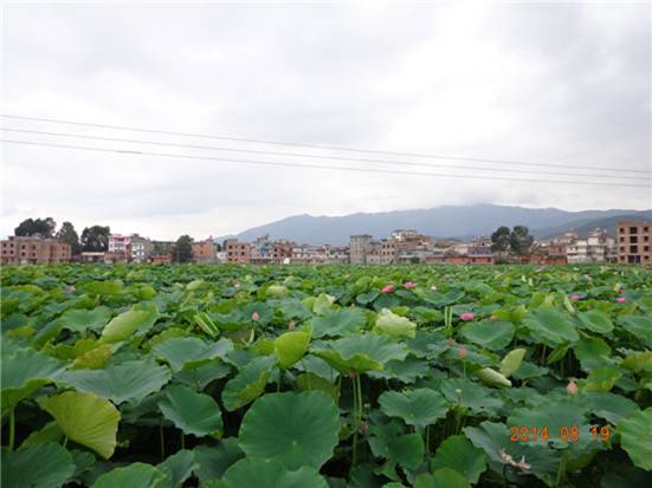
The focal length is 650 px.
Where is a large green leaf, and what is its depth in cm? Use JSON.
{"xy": [120, 381], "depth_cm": 293.3}
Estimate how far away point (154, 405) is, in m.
2.94
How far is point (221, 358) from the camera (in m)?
2.98
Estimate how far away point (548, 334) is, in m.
3.07
